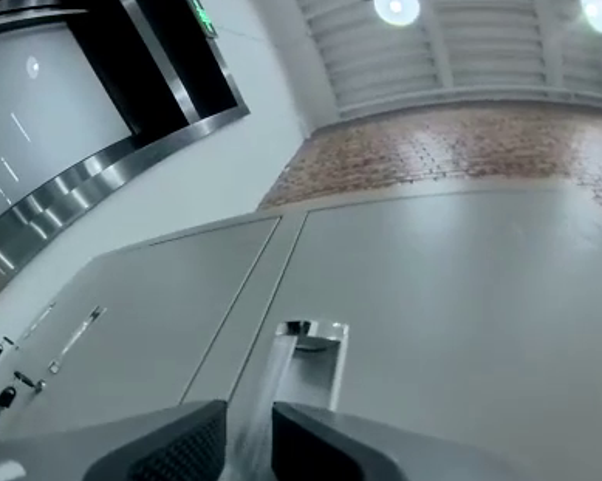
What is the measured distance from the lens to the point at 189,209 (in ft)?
3.282

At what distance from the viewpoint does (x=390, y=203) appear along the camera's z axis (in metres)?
0.240

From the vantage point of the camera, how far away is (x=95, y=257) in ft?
1.632

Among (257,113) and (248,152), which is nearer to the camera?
(248,152)

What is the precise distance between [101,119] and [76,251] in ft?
2.373

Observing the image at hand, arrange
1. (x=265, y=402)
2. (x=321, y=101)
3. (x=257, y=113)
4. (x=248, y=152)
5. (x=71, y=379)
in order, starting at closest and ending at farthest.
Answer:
(x=265, y=402) < (x=71, y=379) < (x=248, y=152) < (x=257, y=113) < (x=321, y=101)

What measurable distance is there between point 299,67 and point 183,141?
142.19 inches

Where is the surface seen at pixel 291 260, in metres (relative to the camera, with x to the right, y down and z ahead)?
(-0.008, 0.017, 0.204)

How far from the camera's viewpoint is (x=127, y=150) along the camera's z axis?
35.95 inches

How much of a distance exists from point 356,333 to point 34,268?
29.63 inches

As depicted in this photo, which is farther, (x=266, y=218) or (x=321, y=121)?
(x=321, y=121)

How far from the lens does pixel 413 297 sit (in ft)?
0.450

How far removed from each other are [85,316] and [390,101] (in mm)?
4725

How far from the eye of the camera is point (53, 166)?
0.580 metres

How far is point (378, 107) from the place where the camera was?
3890 mm

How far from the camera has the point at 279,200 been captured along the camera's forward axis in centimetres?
162.4

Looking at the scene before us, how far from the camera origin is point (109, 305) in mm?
232

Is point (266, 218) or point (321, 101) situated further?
point (321, 101)

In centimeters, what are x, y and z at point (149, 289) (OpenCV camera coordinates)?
(-17.8, 5.5, 23.3)

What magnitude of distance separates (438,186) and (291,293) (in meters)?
0.194

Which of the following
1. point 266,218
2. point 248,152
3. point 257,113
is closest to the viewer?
point 266,218

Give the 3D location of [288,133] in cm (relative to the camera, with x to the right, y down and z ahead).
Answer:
(-11.4, -127.3, 275.9)
